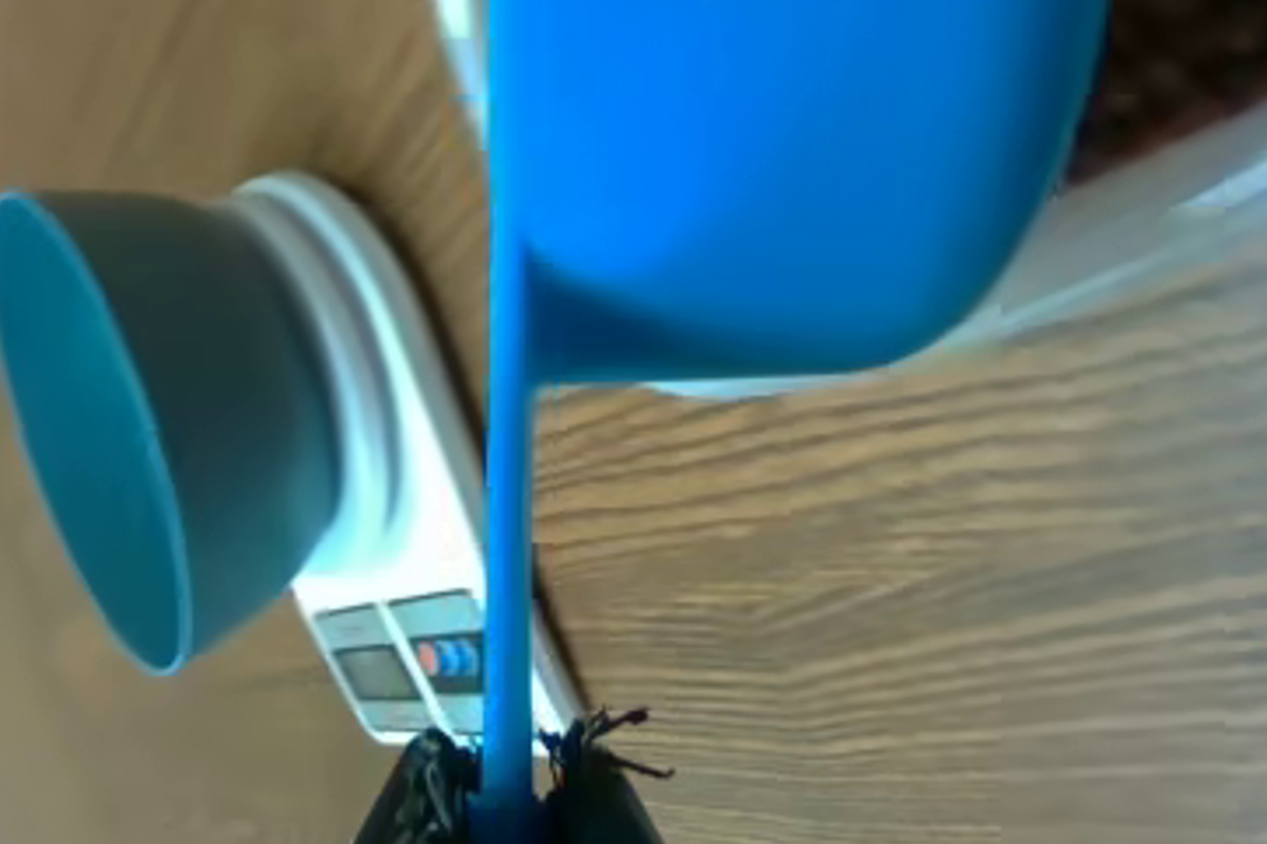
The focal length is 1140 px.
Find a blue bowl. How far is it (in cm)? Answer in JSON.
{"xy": [169, 390], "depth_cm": 31.5}
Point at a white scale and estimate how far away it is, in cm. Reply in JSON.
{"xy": [393, 569], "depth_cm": 40.1}
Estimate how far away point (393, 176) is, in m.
0.37
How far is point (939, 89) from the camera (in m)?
0.09
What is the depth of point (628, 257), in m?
0.09
